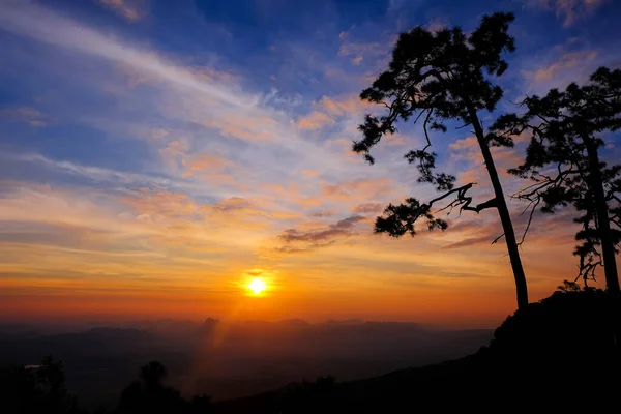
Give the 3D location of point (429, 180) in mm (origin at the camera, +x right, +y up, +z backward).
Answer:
(6028, 1342, -17859)

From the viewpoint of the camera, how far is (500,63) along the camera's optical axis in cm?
1652

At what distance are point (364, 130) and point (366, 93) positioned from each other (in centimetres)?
179

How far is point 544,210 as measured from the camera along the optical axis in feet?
62.6

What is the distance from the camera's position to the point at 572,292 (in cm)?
1467

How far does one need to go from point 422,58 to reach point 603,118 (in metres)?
10.2

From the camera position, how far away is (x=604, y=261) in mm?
17359

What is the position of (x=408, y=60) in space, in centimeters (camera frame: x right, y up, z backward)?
(463, 693, -1662)

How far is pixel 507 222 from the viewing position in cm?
1580

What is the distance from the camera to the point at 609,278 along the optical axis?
1694cm

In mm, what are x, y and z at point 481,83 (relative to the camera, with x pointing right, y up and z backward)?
(8210, 5928, -16828)

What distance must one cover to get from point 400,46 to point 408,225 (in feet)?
27.2

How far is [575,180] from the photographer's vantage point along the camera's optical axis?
19.9 metres

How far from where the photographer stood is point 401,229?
16.9 meters

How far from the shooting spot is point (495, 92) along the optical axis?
55.1 feet
